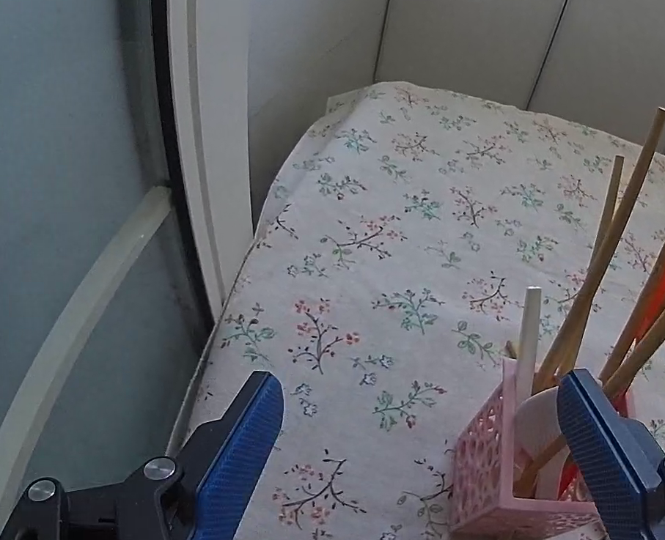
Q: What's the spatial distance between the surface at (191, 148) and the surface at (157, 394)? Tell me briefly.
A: ~16.2 centimeters
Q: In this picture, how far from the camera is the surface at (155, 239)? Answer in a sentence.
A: The surface at (155, 239) sits about 23.5 centimeters away.
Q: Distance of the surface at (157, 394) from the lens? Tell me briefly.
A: 28.2 centimeters, roughly.
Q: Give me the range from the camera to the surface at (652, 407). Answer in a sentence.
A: I'd say 29.5 centimeters.
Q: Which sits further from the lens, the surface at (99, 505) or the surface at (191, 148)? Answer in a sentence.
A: That's the surface at (191, 148).
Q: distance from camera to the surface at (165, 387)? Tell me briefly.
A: Roughly 29.2 centimeters from the viewpoint.
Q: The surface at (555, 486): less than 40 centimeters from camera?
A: yes
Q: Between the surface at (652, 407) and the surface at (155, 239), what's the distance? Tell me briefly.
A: Around 38.8 centimeters, point to point.
